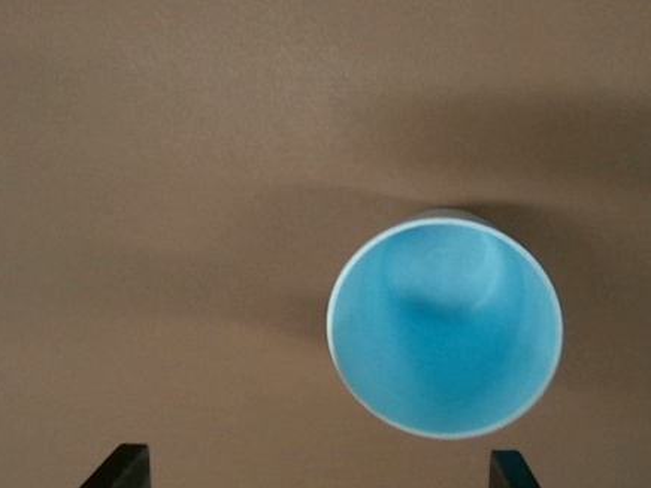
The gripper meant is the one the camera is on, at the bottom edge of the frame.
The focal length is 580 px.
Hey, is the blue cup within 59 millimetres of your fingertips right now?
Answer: no
